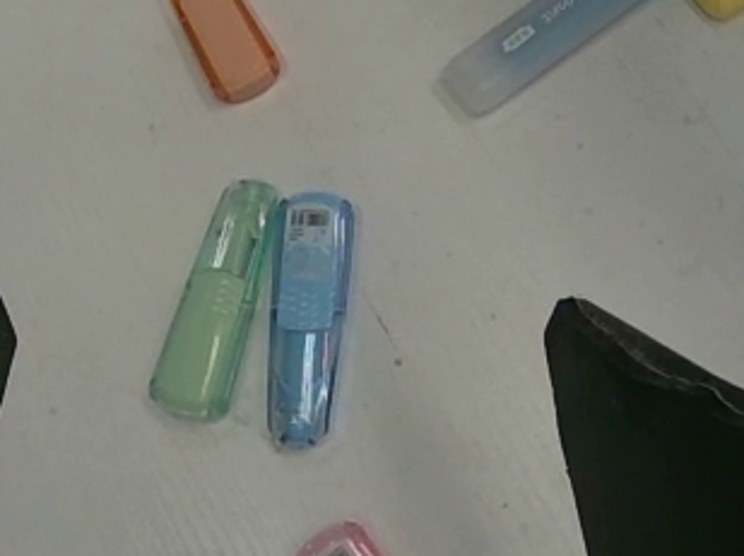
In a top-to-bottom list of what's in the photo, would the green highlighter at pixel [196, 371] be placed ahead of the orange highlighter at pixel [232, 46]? no
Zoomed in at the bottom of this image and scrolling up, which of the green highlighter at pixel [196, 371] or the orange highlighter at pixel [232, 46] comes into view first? the green highlighter
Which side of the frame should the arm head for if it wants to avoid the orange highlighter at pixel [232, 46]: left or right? right
